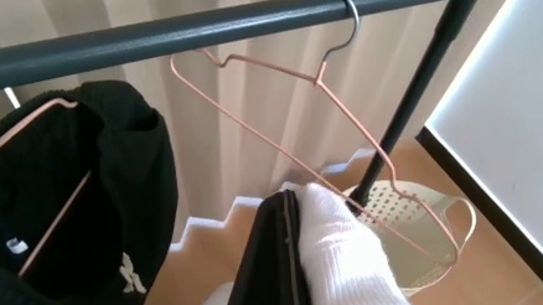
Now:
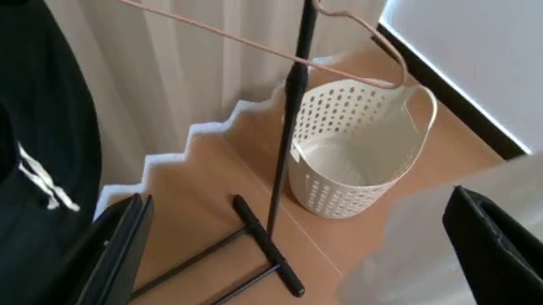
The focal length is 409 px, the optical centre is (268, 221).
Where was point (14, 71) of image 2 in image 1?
[127, 179]
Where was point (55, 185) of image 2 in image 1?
[133, 272]
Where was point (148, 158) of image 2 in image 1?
[190, 219]
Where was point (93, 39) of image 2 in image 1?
[171, 121]
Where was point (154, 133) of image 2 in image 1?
[203, 202]
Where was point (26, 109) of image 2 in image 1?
[128, 209]
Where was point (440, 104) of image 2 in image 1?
[476, 210]
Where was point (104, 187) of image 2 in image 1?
hidden
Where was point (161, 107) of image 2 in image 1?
[216, 182]
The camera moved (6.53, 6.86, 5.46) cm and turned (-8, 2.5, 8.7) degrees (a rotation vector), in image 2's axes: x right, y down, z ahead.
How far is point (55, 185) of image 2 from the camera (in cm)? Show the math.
Match in image 1: (133, 272)
Lens distortion: small
Corrected for the turn = (133, 272) rotated by (8, -2.5, -8.7) degrees = (120, 236)
Parallax in x = 120 - 55 = 65 px
Pixels from centre = 120 - 268 = -148 px
Depth = (focal length × move right - pixels from centre × move ahead) / parallax = (409 × 6.53 - (-148) × 5.46) / 65 = (2670.77 - (-808.08)) / 65 = 3478.85 / 65 = 53.5 cm
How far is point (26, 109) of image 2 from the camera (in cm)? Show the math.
Match in image 1: (128, 209)
Lens distortion: small
Corrected for the turn = (128, 209) rotated by (8, -2.5, -8.7) degrees = (102, 174)
Parallax in x = 102 - 26 = 76 px
Pixels from centre = 102 - 268 = -166 px
Depth = (focal length × move right - pixels from centre × move ahead) / parallax = (409 × 6.53 - (-166) × 5.46) / 76 = (2670.77 - (-906.36)) / 76 = 3577.13 / 76 = 47.1 cm
